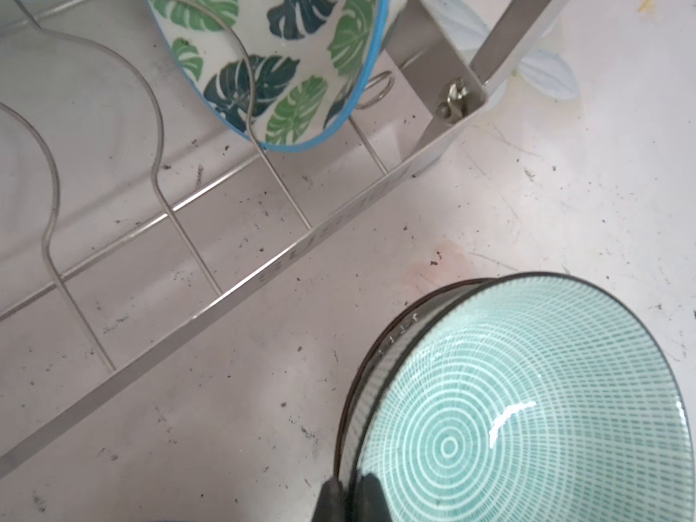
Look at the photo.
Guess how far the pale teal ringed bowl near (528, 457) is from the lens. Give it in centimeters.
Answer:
About 14.2 centimeters from the camera.
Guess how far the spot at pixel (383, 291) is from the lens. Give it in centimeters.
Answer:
About 19.4 centimeters from the camera.
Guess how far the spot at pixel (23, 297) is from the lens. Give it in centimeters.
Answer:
About 16.2 centimeters from the camera.
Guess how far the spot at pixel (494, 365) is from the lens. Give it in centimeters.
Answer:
About 14.2 centimeters from the camera.
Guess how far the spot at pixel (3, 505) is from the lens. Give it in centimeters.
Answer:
About 14.6 centimeters from the camera.
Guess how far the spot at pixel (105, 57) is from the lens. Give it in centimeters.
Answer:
About 19.0 centimeters from the camera.
